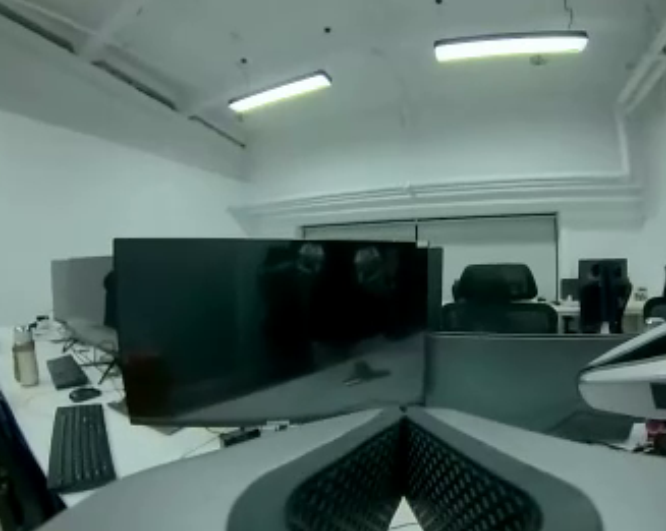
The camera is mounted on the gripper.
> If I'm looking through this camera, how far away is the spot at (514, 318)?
Around 1.17 metres
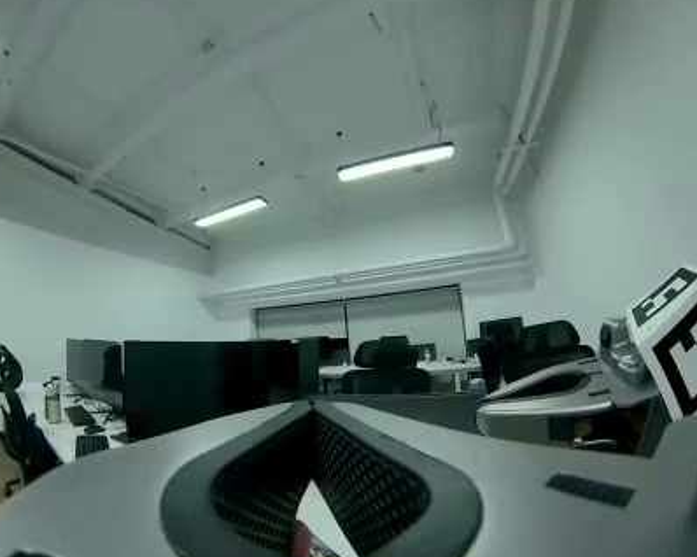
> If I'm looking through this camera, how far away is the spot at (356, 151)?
Around 2.95 metres
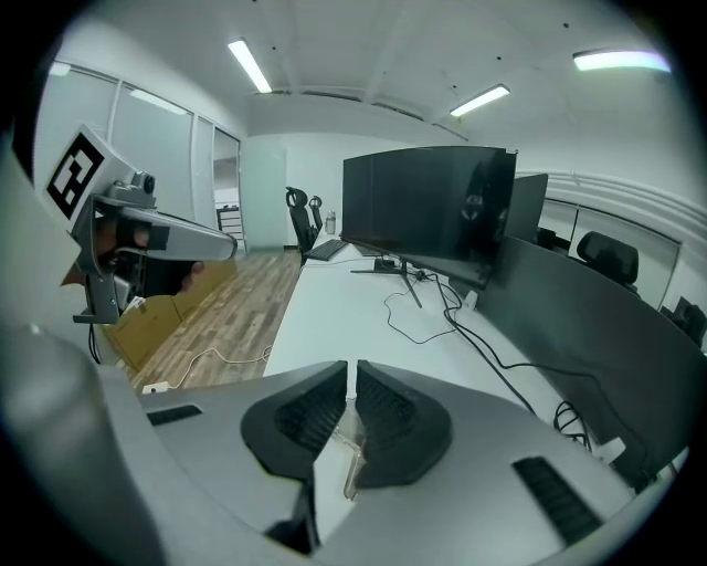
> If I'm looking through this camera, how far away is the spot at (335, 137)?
Around 2.73 metres
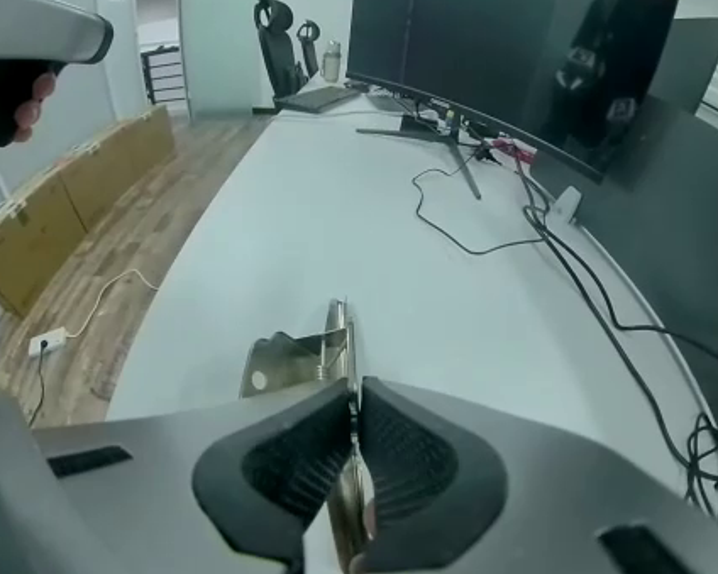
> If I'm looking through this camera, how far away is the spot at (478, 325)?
Around 0.22 metres
